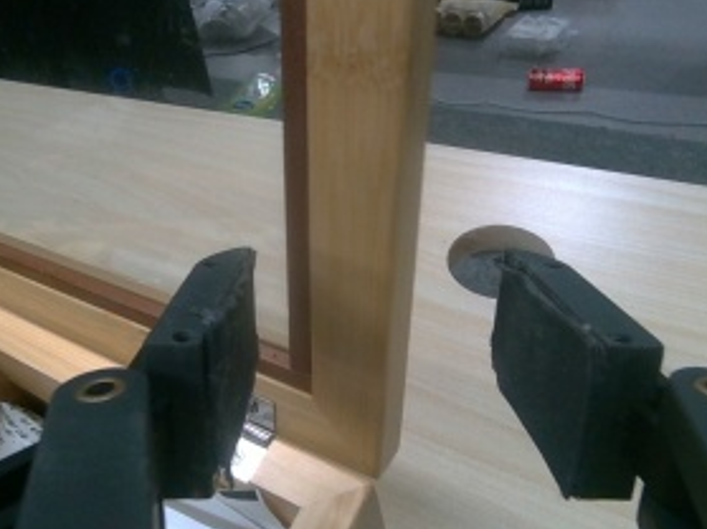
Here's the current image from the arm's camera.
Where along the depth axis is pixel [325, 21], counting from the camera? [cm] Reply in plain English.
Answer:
Estimated at 8.7 centimetres.
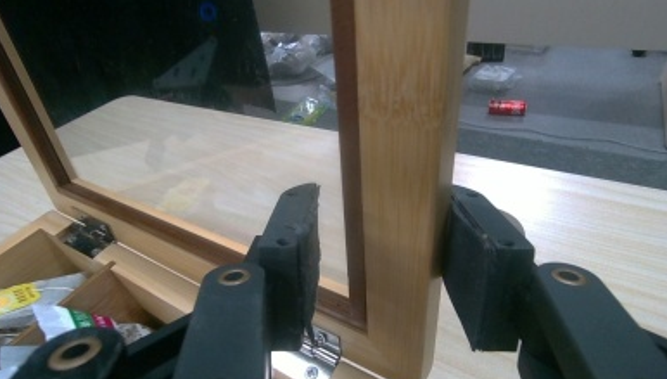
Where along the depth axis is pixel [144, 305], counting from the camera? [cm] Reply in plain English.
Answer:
Estimated at 18.7 centimetres.
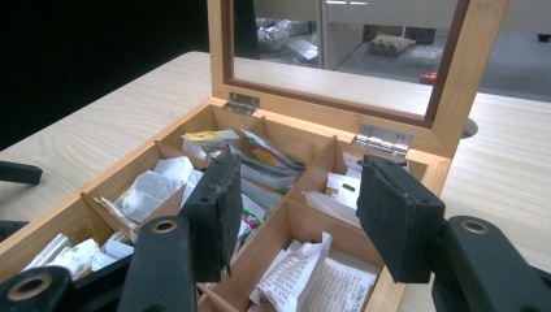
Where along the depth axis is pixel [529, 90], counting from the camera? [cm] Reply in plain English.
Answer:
Estimated at 137.4 centimetres.
